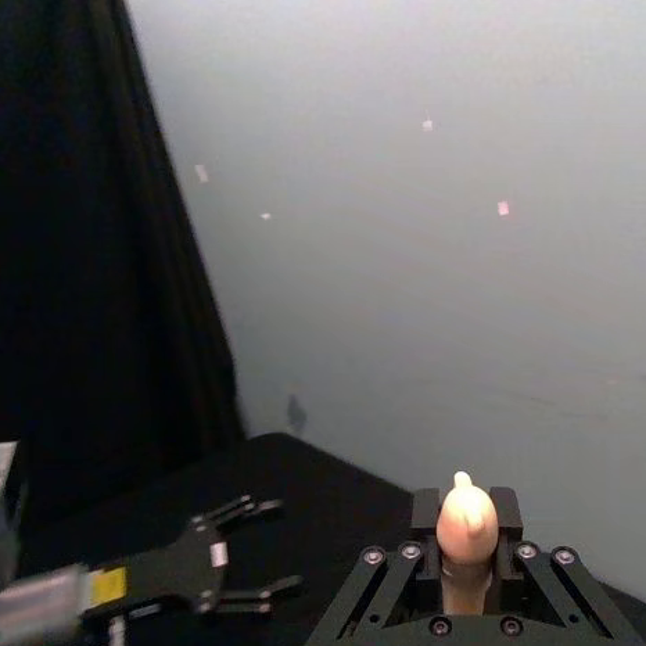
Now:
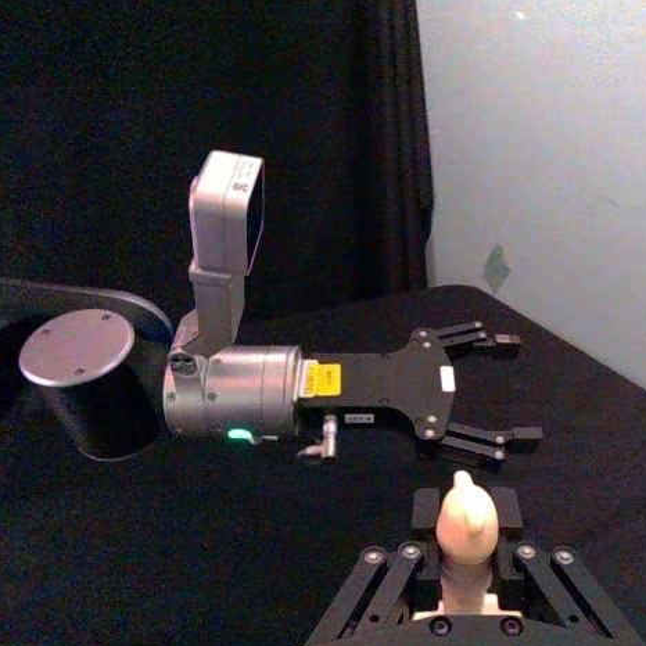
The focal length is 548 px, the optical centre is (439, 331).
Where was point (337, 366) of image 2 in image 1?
[121, 570]
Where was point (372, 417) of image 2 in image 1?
[157, 607]
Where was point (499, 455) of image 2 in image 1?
[265, 608]
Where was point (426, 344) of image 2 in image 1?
[200, 528]
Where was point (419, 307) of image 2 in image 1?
[229, 465]
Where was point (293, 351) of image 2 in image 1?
[75, 569]
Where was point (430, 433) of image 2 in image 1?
[205, 606]
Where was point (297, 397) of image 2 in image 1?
[82, 610]
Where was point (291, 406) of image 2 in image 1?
[77, 620]
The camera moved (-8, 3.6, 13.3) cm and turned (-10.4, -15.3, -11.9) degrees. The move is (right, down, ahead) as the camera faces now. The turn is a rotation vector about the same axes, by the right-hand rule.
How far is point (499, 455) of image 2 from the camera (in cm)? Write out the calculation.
Same point in image 1: (265, 608)
Lens distortion: small
With the camera's turn undone = (265, 608) rotated by (10.4, 15.3, 11.9) degrees = (385, 460)
Shift in x = 385 − 499 = -114 px
Pixels from centre = 385 − 439 = -54 px
Depth = (focal length × move right − pixels from centre × move ahead) / shift = (548 × (-8) − (-54) × 13.3) / (-114) = (-4384 − (-718.2)) / (-114) = -3665.8 / (-114) = 32.2 cm
